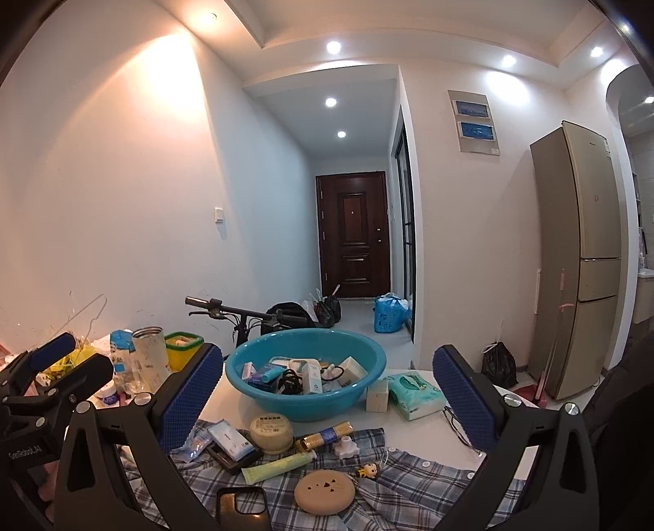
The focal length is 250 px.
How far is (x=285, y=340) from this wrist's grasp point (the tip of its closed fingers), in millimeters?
561

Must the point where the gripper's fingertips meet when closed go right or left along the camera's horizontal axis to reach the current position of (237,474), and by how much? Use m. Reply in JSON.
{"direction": "left", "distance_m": 0.137}

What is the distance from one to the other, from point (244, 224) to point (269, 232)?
479 millimetres

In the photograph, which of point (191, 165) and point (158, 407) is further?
point (191, 165)

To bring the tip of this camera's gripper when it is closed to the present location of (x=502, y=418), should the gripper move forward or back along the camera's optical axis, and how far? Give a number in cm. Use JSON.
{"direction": "back", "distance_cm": 7.3}

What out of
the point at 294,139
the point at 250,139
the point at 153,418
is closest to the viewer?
the point at 153,418

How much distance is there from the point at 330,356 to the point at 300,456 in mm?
346

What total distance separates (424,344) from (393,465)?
142.7 cm

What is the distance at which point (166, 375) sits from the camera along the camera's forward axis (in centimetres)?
46.2

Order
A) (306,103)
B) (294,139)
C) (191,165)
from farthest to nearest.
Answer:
1. (294,139)
2. (306,103)
3. (191,165)

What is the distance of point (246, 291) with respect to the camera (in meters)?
1.819

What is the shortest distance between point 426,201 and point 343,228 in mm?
2821

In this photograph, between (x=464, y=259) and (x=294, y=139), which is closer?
(x=464, y=259)

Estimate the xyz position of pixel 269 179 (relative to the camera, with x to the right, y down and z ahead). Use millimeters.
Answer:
(-535, -901, 2267)

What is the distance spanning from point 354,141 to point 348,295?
100.04 inches

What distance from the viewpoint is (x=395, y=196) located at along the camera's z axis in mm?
3303

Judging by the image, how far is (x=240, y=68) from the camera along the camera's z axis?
1375 millimetres

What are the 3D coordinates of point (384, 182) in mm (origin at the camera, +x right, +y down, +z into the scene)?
(996, -1531, 3999)

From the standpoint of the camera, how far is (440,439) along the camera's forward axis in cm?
33.2

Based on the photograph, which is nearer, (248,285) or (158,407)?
(158,407)

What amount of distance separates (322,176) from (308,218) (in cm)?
100.9

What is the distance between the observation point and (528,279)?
4.496 ft

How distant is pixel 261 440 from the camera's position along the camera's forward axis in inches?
12.76

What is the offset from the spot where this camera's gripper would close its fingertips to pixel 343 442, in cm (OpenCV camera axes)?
(2.8, 23.0, 20.1)

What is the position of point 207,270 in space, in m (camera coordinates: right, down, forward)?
(-0.692, -0.017, 1.357)

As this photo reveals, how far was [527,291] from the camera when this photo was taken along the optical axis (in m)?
1.381

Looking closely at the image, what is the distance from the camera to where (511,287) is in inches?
55.46
